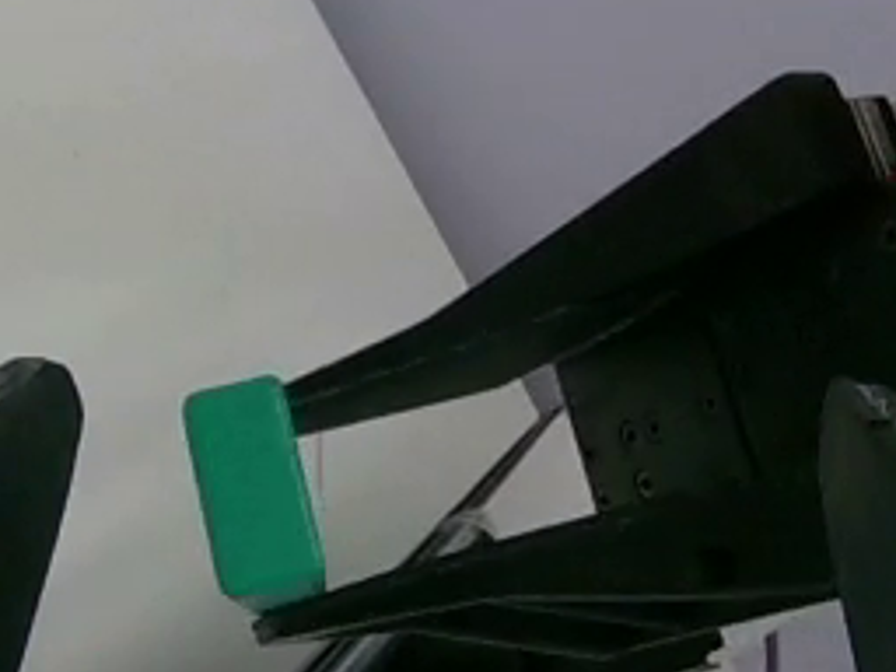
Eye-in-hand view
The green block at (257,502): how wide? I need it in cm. Approximately 1.6 cm.
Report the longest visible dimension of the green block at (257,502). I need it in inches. Approximately 1.4 in.
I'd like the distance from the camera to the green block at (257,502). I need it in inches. Approximately 8.1 in.
